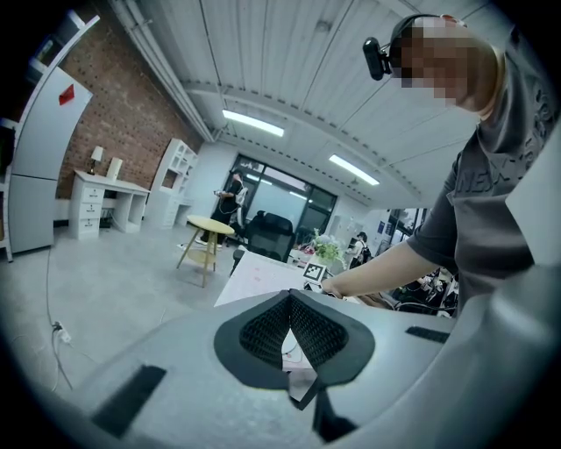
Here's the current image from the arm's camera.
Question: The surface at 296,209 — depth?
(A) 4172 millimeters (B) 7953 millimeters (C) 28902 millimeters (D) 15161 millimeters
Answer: A

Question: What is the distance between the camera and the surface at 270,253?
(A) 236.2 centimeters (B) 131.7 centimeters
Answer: B

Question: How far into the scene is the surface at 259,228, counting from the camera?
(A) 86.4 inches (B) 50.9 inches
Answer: B

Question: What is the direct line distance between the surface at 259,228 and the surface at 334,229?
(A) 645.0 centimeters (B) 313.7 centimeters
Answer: B

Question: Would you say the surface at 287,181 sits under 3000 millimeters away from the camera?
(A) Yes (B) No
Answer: B

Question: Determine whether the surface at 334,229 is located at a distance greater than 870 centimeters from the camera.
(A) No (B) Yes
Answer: A

